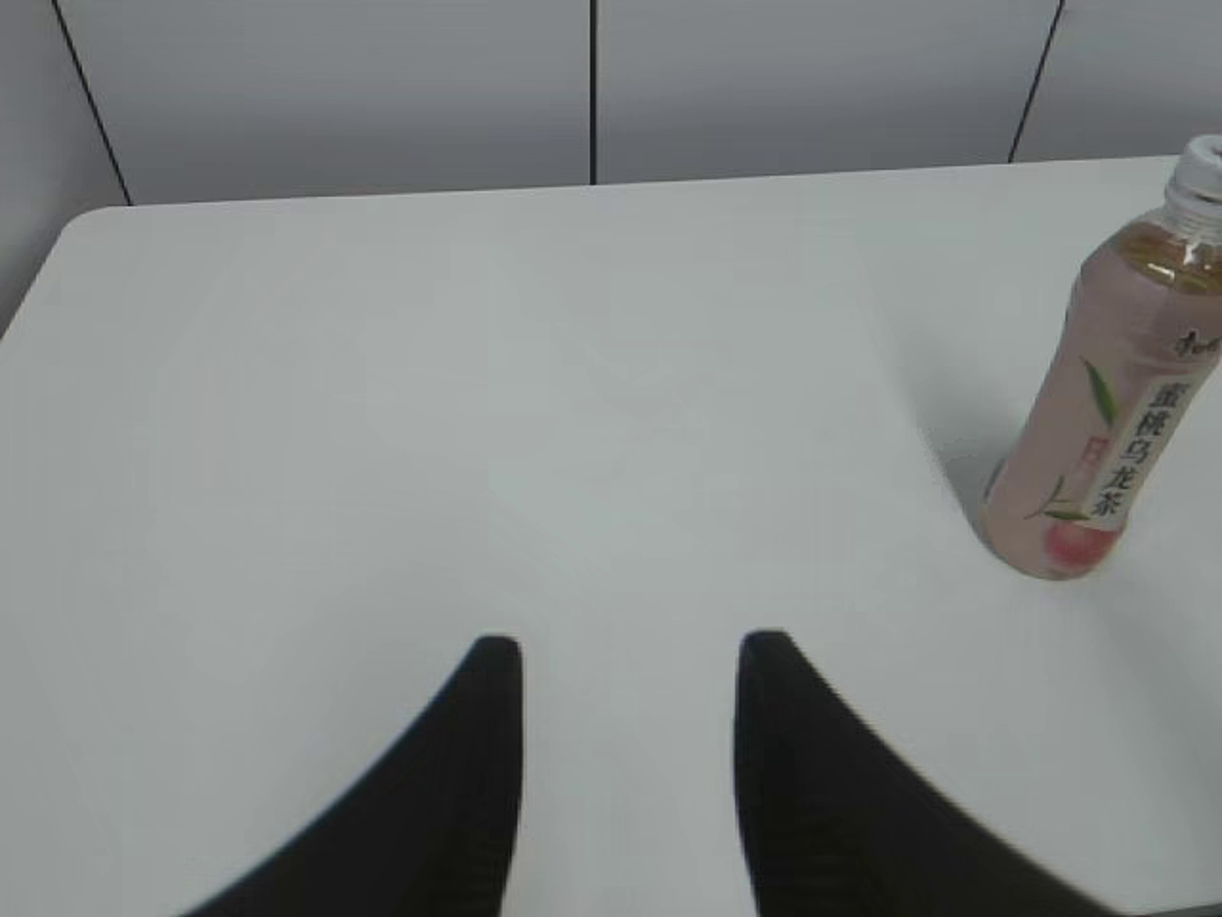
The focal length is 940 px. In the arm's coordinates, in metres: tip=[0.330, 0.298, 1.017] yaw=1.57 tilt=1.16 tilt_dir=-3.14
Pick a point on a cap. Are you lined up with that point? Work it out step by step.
Cap: at (1200, 176)
Spot straight below the gripper: below the image
Gap right in the image ~ 0.211 m
Gap up in the image ~ 0.252 m
Image right, in the arm's axes = (cos(yaw), sin(yaw)) = (cos(1.57), sin(1.57)) = (0.001, 1.000)
Image up, in the arm's axes = (-sin(yaw), cos(yaw)) = (-1.000, 0.001)
Move = gap right * image right + gap up * image up = 0.211 * (0.001, 1.000) + 0.252 * (-1.000, 0.001) = (-0.252, 0.211) m
Goal = tip + move = (0.330, 0.298) + (-0.252, 0.211) = (0.078, 0.509) m
Length of the move = sqrt((-0.252)**2 + 0.211**2) = 0.329 m
Lined up (within 0.02 m)? 0.329 >= 0.02, so no
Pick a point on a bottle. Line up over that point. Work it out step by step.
Bottle: at (1104, 402)
Spot straight below the gripper: below the image
Gap right in the image ~ 0.201 m
Gap up in the image ~ 0.230 m
Image right, in the arm's axes = (cos(yaw), sin(yaw)) = (cos(1.57), sin(1.57)) = (0.001, 1.000)
Image up, in the arm's axes = (-sin(yaw), cos(yaw)) = (-1.000, 0.001)
Move = gap right * image right + gap up * image up = 0.201 * (0.001, 1.000) + 0.230 * (-1.000, 0.001) = (-0.230, 0.201) m
Goal = tip + move = (0.330, 0.298) + (-0.230, 0.201) = (0.100, 0.499) m
Length of the move = sqrt((-0.230)**2 + 0.201**2) = 0.305 m
Lined up before moving (within 0.02 m)? 0.305 >= 0.02, so no
